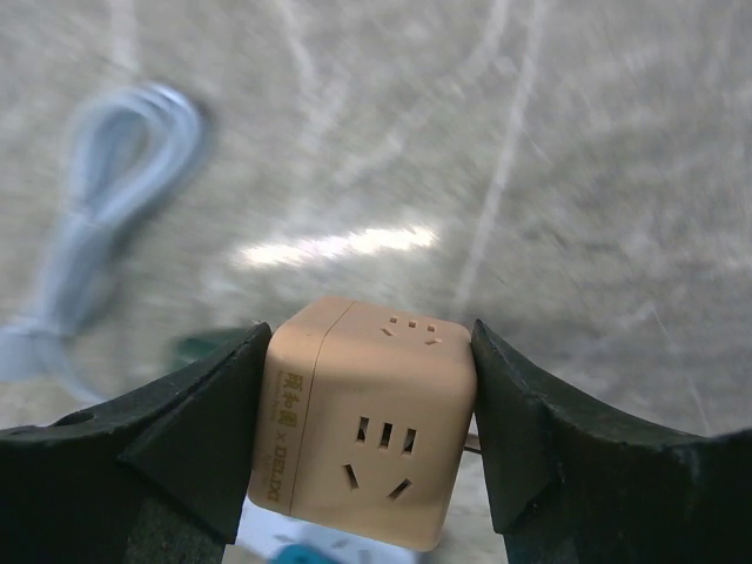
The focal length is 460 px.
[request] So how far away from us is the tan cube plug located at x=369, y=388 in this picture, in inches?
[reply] 4.8in
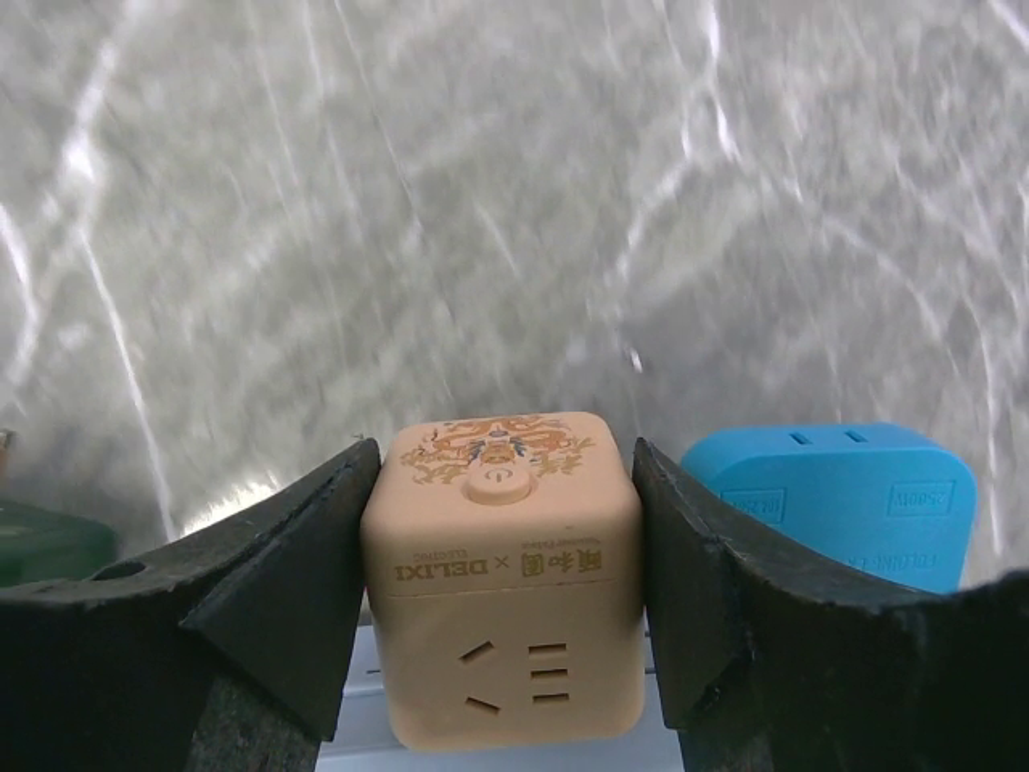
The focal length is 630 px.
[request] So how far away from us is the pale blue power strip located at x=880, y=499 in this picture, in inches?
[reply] 6.0in
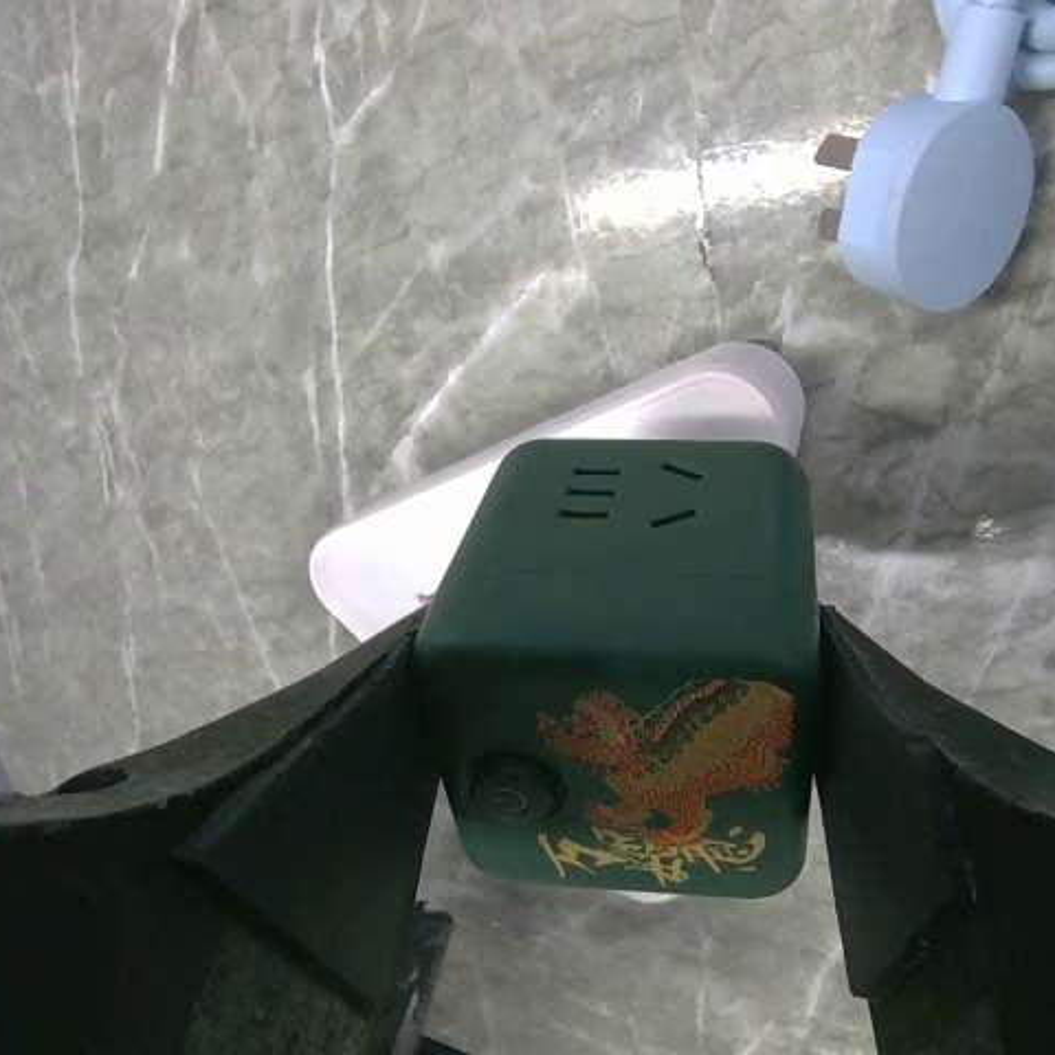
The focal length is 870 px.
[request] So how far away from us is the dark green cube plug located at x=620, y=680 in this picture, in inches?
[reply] 4.4in
